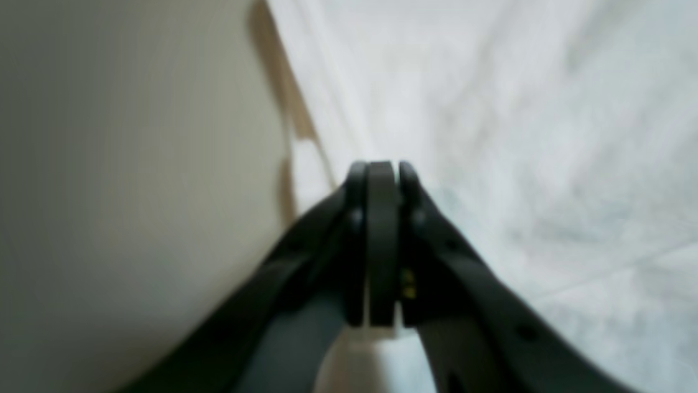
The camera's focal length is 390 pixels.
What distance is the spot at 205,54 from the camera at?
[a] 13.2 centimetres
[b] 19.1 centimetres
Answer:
[b]
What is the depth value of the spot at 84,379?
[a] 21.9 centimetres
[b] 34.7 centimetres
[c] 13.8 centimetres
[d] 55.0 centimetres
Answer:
[a]
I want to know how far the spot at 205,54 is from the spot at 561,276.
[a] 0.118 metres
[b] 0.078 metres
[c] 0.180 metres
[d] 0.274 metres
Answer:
[c]
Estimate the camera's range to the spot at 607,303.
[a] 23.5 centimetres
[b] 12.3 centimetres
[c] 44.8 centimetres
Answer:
[b]
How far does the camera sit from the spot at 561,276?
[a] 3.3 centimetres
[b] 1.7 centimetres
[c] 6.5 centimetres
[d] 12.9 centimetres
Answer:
[d]
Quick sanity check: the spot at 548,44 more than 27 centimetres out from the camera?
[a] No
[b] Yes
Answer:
[a]
